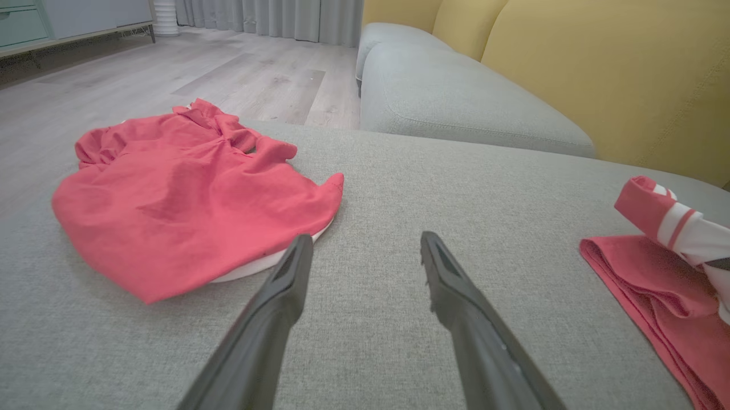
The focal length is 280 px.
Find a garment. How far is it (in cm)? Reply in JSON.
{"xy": [181, 205], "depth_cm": 20.8}
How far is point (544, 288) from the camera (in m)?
0.211
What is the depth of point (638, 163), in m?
0.636
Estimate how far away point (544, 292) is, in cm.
20.9
